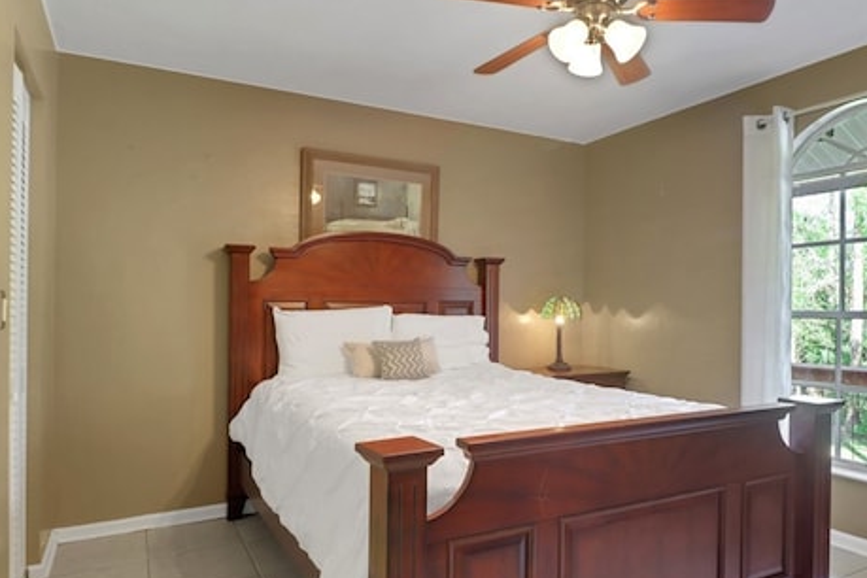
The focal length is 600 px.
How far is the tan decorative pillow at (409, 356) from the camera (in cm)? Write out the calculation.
Edge pixels: (374, 362), (438, 357)
Real size ~ 36.2 cm
Size in the image = sqrt((438 - 374)**2 + (362 - 357)**2) = 64 px
Depth = focal length * real size / size in the image = 600 * 36.2 / 64 = 339.4 cm
